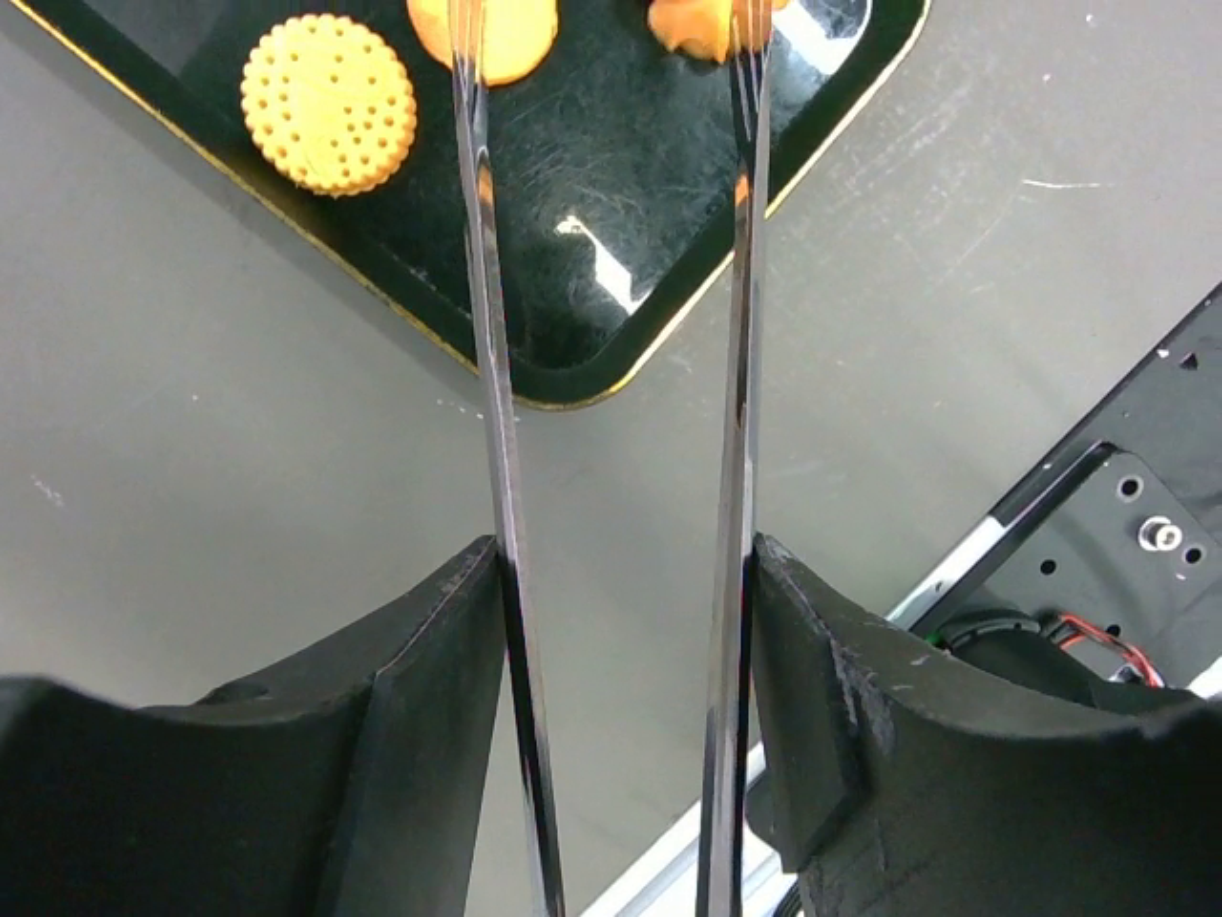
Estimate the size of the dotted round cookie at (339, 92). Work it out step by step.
Physical size ≈ 4.7 cm
Opposite edges: (269, 164), (386, 46)
Size in pixels = sqrt((386 - 269)^2 + (164 - 46)^2) = 166 px
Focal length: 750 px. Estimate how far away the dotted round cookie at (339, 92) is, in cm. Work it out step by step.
Depth = focal length * physical size / size in pixels = 750 * 4.7 / 166 = 21.2 cm
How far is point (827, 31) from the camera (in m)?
0.228
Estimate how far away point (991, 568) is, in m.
0.277
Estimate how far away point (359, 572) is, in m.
0.260
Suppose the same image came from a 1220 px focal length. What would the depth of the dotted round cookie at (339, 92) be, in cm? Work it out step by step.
Depth = focal length * physical size / size in pixels = 1220 * 4.7 / 166 = 34.5 cm
